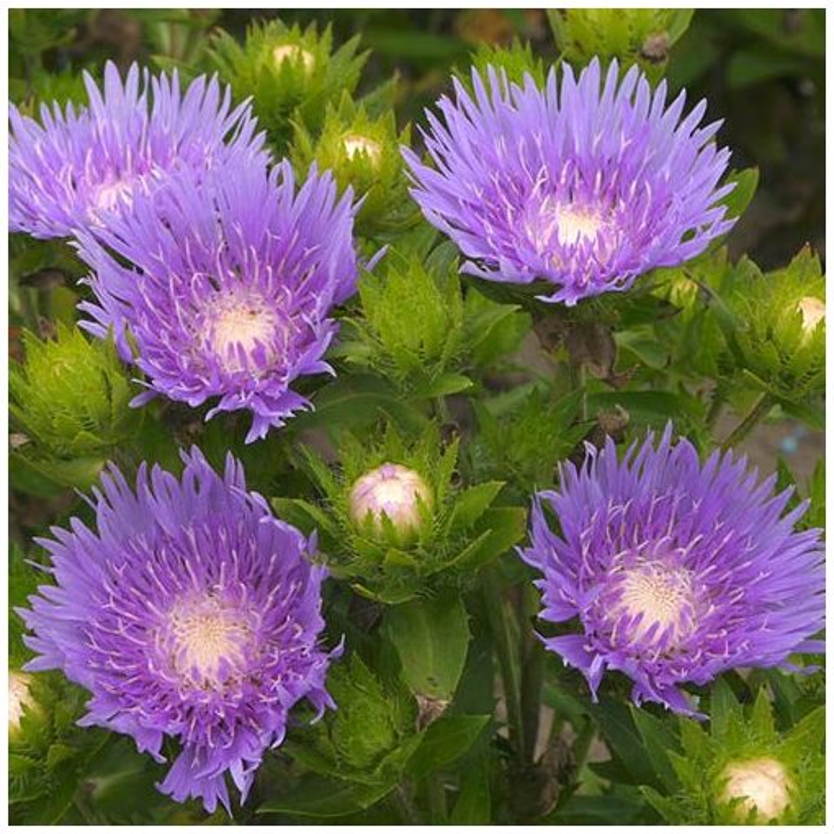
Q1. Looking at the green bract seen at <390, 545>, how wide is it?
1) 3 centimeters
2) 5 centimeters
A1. 2

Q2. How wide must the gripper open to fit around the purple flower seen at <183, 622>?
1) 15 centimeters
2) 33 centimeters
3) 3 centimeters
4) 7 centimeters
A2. 4

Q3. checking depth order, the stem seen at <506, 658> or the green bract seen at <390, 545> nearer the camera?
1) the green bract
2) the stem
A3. 1

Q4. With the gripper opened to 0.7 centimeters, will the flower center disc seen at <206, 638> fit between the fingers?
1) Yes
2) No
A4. 2

